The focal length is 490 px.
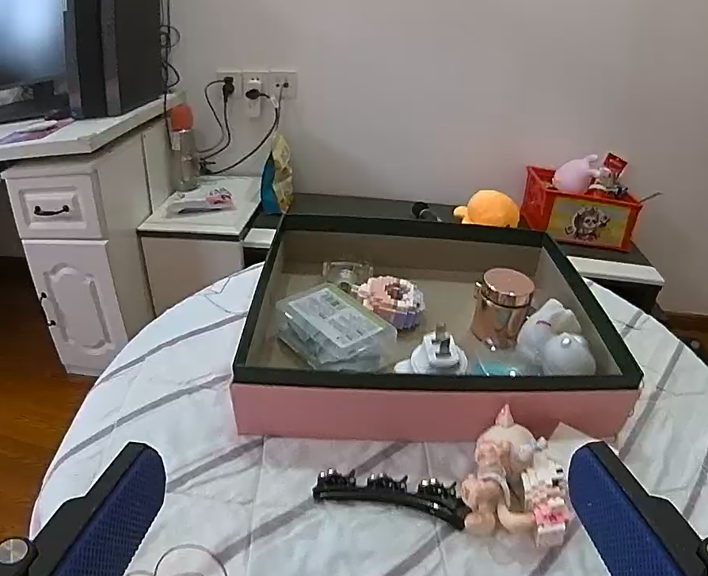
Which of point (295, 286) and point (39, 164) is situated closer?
point (295, 286)

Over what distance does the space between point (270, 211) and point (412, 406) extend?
1.153 m

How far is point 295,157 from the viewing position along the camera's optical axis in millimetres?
1495

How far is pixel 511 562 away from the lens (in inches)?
9.32

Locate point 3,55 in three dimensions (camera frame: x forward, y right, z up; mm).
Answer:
(1166, -1157, 780)

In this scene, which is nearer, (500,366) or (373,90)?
(500,366)

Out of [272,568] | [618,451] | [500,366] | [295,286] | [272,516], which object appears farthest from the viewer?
[295,286]

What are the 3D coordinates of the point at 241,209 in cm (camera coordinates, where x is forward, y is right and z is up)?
(131.6, -31.2, 21.8)

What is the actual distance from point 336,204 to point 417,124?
347 mm

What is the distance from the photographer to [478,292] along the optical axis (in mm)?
407

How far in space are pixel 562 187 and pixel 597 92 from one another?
1.152ft

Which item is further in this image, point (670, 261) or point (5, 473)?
point (670, 261)

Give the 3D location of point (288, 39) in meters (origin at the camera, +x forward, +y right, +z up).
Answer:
(1.307, -0.195, 0.738)

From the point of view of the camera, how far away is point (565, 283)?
17.13 inches

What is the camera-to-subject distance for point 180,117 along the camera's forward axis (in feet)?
4.348

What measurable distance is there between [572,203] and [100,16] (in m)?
1.373

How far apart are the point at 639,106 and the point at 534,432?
1.450 m

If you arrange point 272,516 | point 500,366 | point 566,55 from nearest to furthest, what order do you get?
point 272,516 < point 500,366 < point 566,55

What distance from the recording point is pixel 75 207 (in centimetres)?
102.5

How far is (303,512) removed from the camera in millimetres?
264

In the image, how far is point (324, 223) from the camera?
490 millimetres

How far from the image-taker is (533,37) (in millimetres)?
1249

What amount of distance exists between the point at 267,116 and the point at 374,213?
0.451 metres
